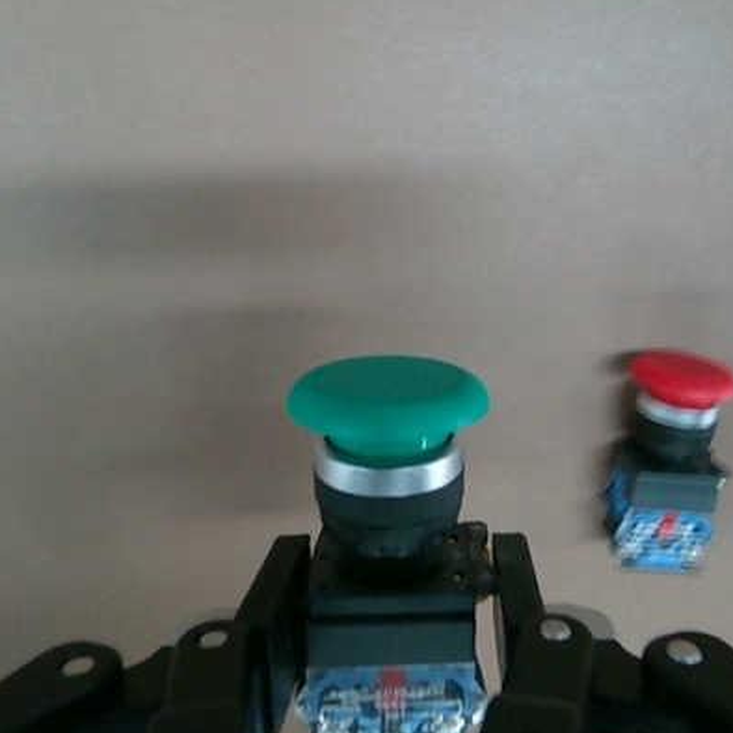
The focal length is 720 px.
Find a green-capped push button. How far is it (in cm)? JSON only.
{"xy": [387, 410], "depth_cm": 12.9}
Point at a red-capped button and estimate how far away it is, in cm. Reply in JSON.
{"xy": [679, 380], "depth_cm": 25.1}
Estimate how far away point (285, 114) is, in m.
0.248
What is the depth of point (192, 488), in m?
0.278
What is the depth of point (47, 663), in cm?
10.7
